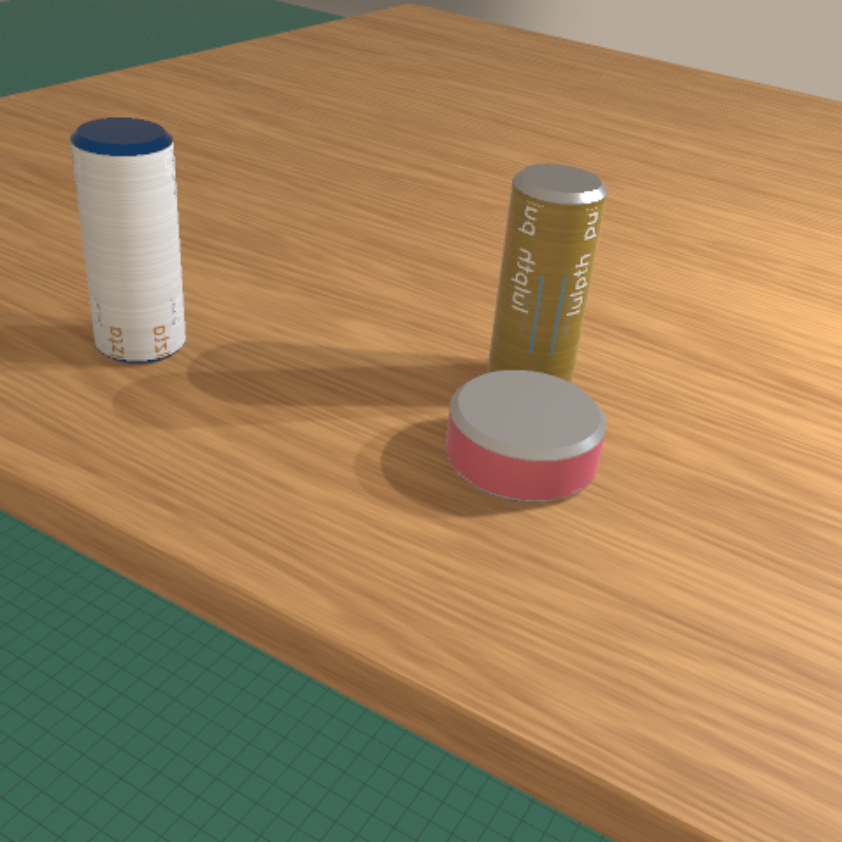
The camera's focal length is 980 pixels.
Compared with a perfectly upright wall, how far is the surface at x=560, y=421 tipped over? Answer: 90°
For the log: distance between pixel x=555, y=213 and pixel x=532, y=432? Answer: 4.7 inches
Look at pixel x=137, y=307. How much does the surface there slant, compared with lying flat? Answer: 90°
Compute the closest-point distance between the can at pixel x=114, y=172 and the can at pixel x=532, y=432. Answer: 7.0 inches
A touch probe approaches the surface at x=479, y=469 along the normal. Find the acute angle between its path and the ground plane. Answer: 0°
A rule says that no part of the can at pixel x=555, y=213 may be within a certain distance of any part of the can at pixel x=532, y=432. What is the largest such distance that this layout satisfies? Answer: 0.5 inches
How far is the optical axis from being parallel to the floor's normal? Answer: 56°
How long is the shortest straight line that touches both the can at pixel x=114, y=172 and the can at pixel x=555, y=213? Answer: 7.4 inches
